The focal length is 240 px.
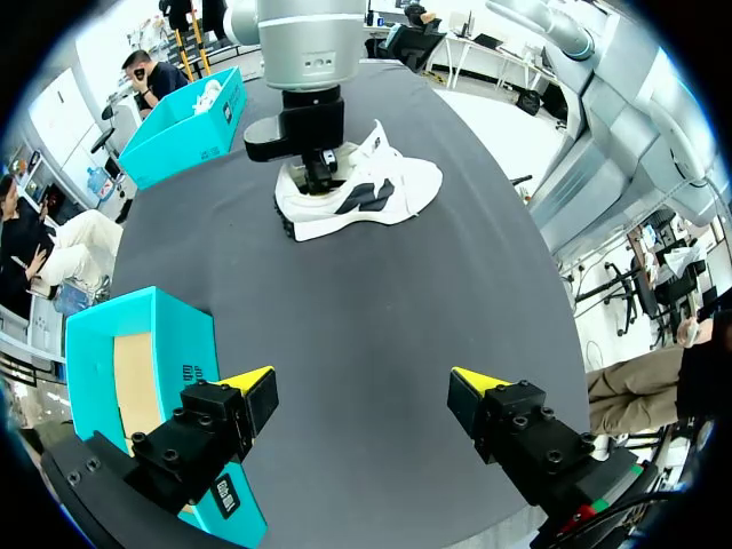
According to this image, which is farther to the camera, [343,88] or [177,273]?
[343,88]

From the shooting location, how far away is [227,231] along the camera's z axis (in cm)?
38.0

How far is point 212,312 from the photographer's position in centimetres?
32.6

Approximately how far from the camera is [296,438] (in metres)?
0.271

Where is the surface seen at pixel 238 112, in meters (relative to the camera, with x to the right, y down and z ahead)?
(-0.368, -0.491, 0.510)

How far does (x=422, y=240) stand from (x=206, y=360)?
382mm

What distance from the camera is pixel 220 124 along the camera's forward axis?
39.9 centimetres

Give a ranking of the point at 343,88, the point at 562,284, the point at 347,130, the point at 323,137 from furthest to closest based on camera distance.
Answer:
the point at 343,88 > the point at 347,130 > the point at 562,284 > the point at 323,137

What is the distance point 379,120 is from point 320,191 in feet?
1.182

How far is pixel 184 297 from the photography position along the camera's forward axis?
33.0 centimetres

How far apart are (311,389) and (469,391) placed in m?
0.257

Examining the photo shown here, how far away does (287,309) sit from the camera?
338 millimetres

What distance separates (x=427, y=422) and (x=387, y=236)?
295mm

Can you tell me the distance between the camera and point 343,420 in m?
0.287

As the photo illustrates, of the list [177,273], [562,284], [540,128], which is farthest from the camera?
[540,128]

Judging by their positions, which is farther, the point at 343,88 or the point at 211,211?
the point at 343,88

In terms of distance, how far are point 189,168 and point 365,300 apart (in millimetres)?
546

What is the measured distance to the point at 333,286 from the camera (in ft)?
1.162

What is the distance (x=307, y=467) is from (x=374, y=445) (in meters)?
0.102

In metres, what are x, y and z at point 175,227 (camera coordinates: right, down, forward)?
(-0.390, -0.110, 0.379)

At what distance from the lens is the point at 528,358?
0.326 meters

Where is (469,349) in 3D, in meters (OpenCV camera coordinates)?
(0.159, 0.104, 0.330)

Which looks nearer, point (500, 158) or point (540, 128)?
point (500, 158)
